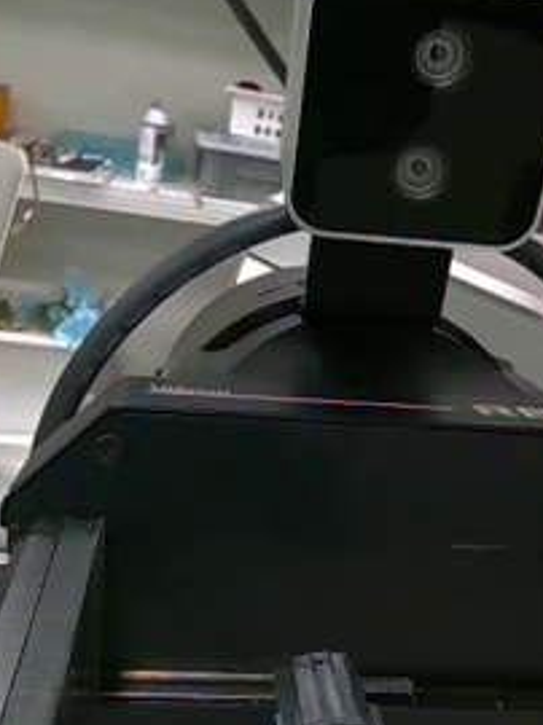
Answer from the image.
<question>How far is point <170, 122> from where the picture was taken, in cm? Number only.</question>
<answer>279.4</answer>
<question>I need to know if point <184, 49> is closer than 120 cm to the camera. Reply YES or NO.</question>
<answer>NO</answer>
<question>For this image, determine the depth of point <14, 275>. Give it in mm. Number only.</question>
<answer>2777</answer>
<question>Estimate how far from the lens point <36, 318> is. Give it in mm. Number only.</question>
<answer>2701</answer>
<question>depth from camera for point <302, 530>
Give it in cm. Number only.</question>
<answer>14.8</answer>
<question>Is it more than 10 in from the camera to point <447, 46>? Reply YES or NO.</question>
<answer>NO</answer>
